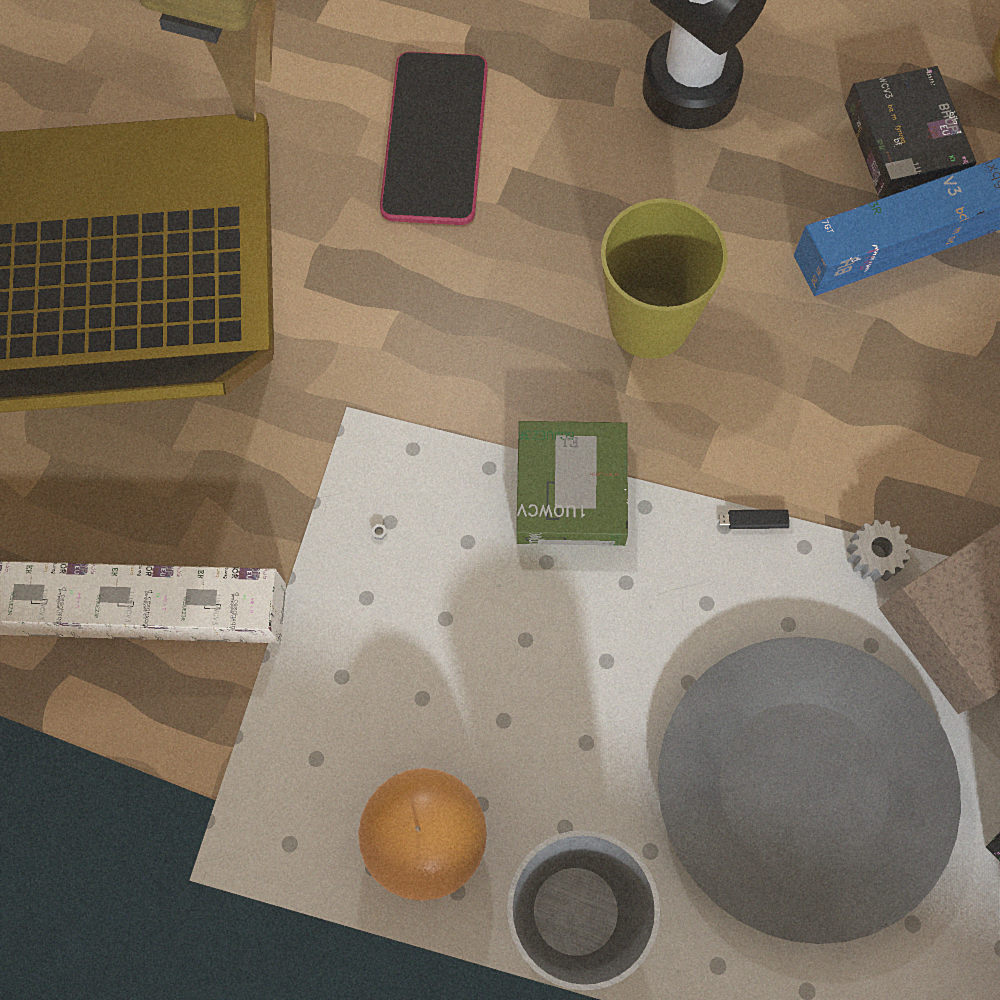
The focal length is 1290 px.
the cup at column 660, row 273 depth estimate (centimeters): 93.6
the box at column 572, row 483 depth value (centimeters): 88.1
range to the spot at column 891, row 261 (centimeters): 94.6
the plate at column 809, row 790 distance from lens (centimeters): 83.7
the spot at column 421, row 686 depth (from camera) (centimeters): 86.7
straight-line distance the box at column 572, row 483 to the plate at column 809, row 790 (centimeters): 25.4
